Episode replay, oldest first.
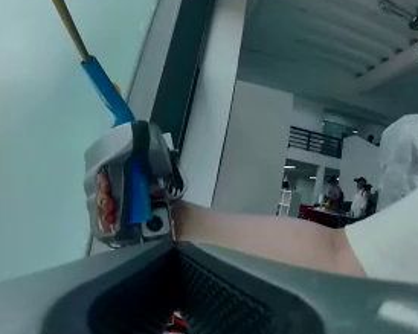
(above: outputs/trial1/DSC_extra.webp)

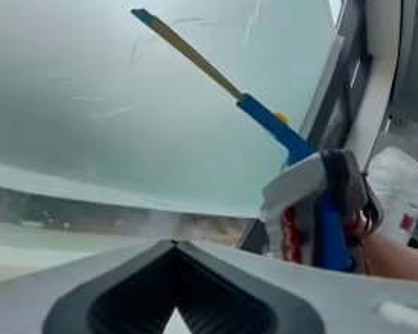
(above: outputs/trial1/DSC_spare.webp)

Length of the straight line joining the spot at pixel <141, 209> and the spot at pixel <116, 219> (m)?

About 0.08 metres, straight-line.

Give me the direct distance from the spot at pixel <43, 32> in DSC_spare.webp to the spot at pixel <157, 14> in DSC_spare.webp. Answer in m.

~0.25 metres

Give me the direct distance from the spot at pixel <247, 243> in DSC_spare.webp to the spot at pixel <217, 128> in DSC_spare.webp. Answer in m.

Roughly 0.89 metres in a straight line.

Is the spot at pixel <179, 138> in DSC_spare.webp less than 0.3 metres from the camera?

No.

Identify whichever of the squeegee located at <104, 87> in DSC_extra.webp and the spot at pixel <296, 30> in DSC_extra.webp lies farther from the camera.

It's the spot at pixel <296, 30> in DSC_extra.webp.

